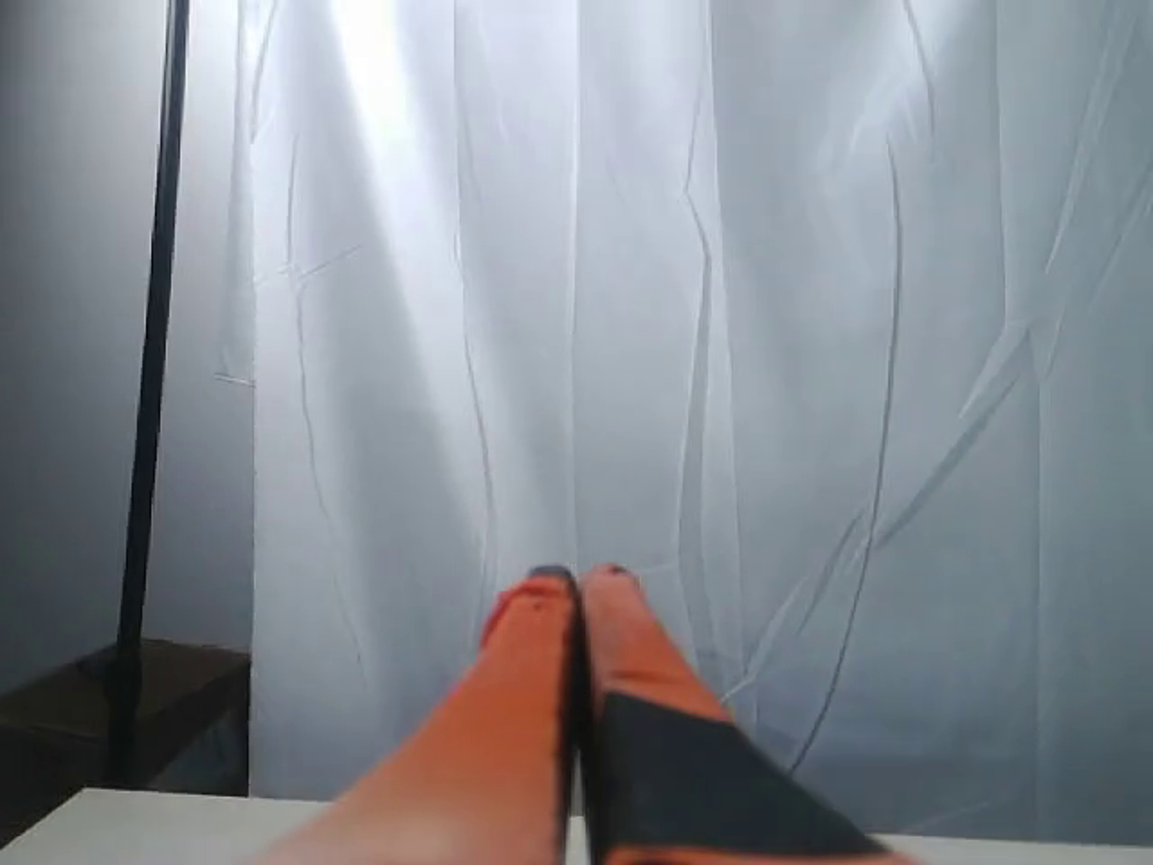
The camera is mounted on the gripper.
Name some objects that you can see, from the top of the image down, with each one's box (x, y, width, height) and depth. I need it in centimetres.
white plastic curtain: [240, 0, 913, 842], 78.9 cm
black metal pole: [104, 0, 85, 788], 82.0 cm

